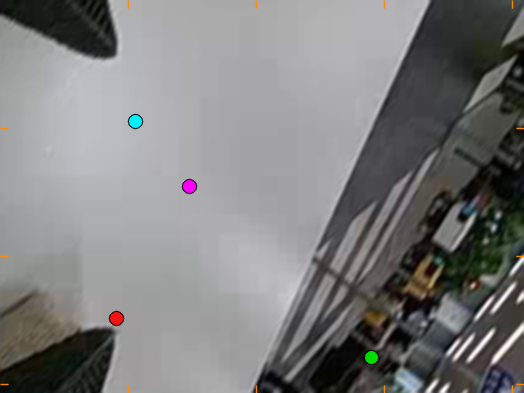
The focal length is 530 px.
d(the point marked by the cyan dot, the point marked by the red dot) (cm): 16.3
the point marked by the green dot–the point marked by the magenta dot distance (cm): 777.9
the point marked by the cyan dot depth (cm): 26.9
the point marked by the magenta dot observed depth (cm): 34.7
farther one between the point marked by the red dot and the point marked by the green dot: point marked by the green dot
